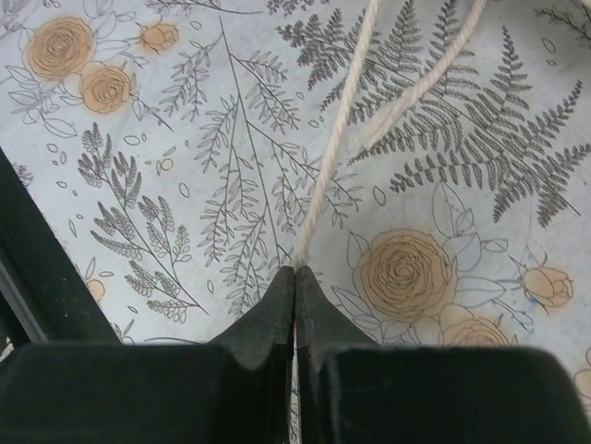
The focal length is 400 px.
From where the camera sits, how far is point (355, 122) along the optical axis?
0.613 ft

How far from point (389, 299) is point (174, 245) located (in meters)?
0.098

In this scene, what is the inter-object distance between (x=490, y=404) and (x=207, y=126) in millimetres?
185

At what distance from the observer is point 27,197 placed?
0.213m

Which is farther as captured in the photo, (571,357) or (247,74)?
(247,74)

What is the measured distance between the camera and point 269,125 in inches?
7.53

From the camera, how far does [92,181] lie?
0.637 ft

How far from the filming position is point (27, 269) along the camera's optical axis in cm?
20.5

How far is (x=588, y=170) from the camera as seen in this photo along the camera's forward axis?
17.0cm

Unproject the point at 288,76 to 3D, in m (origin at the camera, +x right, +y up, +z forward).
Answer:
(-0.003, 0.072, 0.197)

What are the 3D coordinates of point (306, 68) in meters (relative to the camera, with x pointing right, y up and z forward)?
(0.005, 0.075, 0.197)

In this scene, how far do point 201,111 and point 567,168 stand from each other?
16.9 cm

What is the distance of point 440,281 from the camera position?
6.51 inches

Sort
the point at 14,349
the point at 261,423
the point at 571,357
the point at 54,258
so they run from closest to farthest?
the point at 261,423 < the point at 571,357 < the point at 14,349 < the point at 54,258

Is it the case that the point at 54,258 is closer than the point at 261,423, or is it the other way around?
the point at 261,423

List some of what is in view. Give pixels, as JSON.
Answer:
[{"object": "cream string", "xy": [336, 139]}]

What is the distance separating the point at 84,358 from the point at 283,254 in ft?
0.468

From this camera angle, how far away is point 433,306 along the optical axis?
0.163 meters
